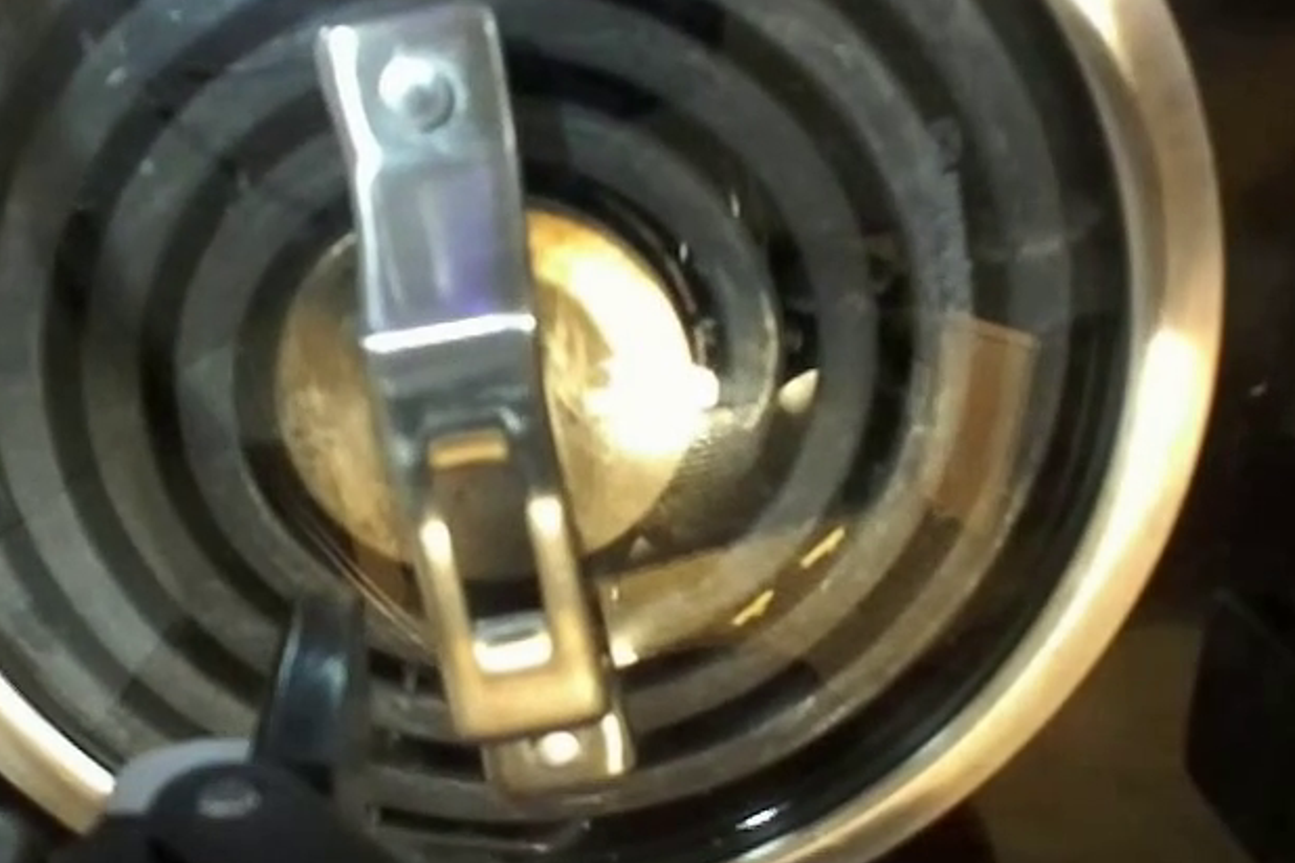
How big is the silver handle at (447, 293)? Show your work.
Physical span ≈ 9.8 cm
Edges: (396, 14), (540, 792)
Span in pixels = √((540 − 396)² + (792 − 14)²) = 791 px
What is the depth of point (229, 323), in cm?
19.3
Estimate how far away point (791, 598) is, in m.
0.208
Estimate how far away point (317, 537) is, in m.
0.206
